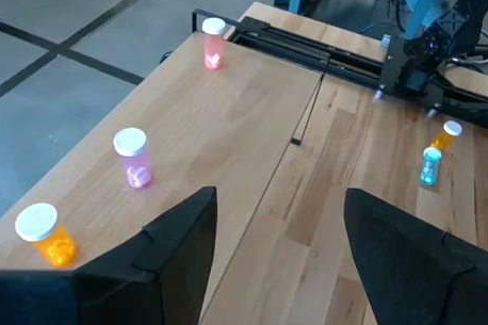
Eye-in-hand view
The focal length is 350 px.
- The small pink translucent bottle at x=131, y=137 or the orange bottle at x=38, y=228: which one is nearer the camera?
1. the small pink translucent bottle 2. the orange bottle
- 2.
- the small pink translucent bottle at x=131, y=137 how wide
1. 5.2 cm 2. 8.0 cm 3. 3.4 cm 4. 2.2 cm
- 4.
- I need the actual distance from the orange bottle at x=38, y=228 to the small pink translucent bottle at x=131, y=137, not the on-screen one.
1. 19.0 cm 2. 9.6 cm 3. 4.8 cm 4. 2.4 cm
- 2.
